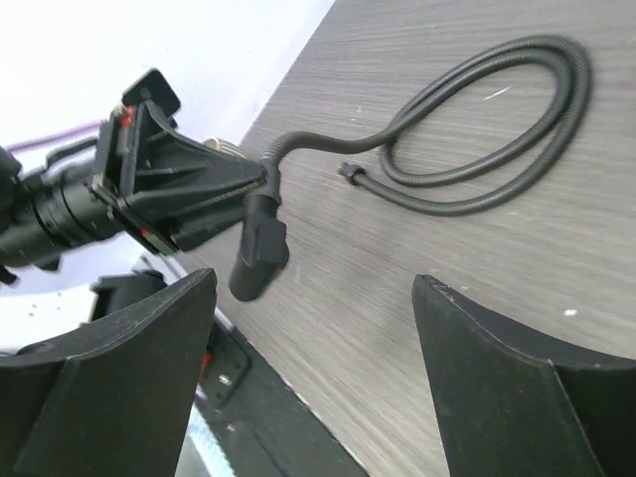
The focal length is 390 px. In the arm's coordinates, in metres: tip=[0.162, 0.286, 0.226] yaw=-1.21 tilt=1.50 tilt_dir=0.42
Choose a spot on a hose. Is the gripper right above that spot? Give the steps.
Hose: pixel (561, 55)
Going straight down, the gripper lands at: (489, 392)
Gap right in the image: about 0.141 m
Gap up in the image: about 0.280 m
Image right, in the arm's axes = (cos(yaw), sin(yaw)) = (cos(-1.21), sin(-1.21)) = (0.353, -0.936)
Image up, in the arm's axes = (-sin(yaw), cos(yaw)) = (0.936, 0.353)
Move = gap right * image right + gap up * image up = 0.141 * (0.353, -0.936) + 0.280 * (0.936, 0.353) = (0.312, -0.033) m
New position = tip + move = (0.162, 0.286) + (0.312, -0.033) = (0.474, 0.253) m
Length of the move = sqrt(0.312^2 + (-0.033)^2) = 0.314 m
Lined up (within 0.02 m)? 0.314 >= 0.02, so no
